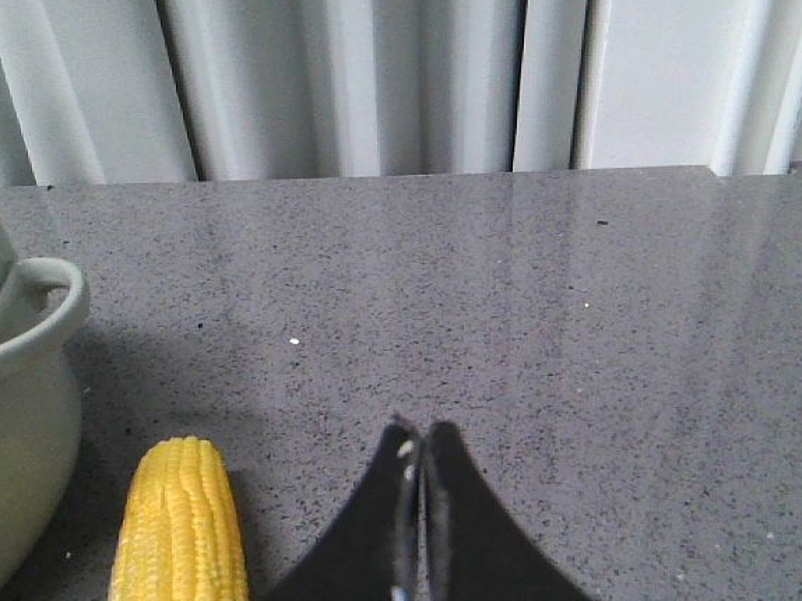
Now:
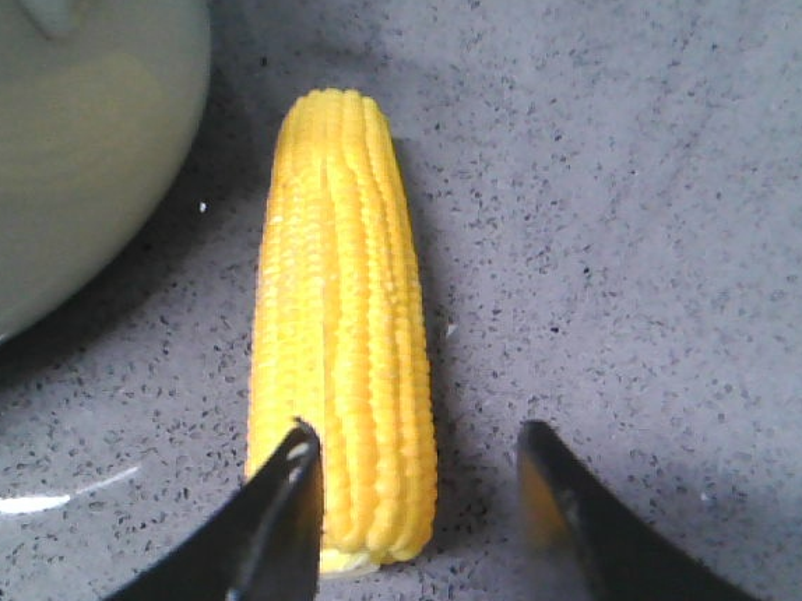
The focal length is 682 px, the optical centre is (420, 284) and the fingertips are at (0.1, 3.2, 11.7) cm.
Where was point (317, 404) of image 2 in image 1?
out of view
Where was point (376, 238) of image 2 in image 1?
[204, 538]
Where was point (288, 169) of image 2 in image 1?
[136, 501]
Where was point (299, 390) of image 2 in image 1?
out of view
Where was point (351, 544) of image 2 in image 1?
out of view
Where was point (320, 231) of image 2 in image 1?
[158, 540]
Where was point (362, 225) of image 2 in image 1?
[192, 530]
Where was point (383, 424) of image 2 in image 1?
out of view
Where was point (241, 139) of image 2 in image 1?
[105, 494]
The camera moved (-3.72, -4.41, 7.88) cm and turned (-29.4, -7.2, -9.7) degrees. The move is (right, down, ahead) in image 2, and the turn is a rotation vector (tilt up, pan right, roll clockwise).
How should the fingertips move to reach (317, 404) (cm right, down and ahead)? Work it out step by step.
Match in image 1: out of view, so can't triangulate
Estimated depth ≈ 17.2 cm
Right of the camera = (x - centre x) * depth / focal length = (317 - 420) * 17.2 / 682 = -2.6 cm
Down from the camera = (y - centre y) * depth / focal length = (404 - 284) * 17.2 / 682 = 3.0 cm
Offset = (right, down, depth) - fingertips = (-2.6, 3.0, 17.2) - (0.1, 3.2, 11.7) = (-2.7, -0.2, 5.5) cm
Between the fingers? no
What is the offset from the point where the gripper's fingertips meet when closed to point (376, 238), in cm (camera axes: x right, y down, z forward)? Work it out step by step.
Match in image 1: (204, 538)
Lens distortion: small
Corrected for the turn = (204, 538) rotated by (29.4, 7.2, 9.7) degrees = (295, 145)
Shift in y = 145 - 238 = -93 px
Pixels from centre = 145 - 284 = -139 px
Depth = (focal length * move down - pixels from centre * move ahead) / shift = (682 * (-4.41) - (-139) * 7.88) / (-93) = (-3007.62 - (-1095.32)) / (-93) = -1912.3 / (-93) = 20.6 cm
Right of the camera = (x - centre x) * depth / focal length = (376 - 420) * 20.6 / 682 = -1.3 cm
Down from the camera = (y - centre y) * depth / focal length = (238 - 284) * 20.6 / 682 = -1.4 cm
Offset = (right, down, depth) - fingertips = (-1.3, -1.4, 20.6) - (0.1, 3.2, 11.7) = (-1.4, -4.6, 8.9) cm
Between the fingers? no
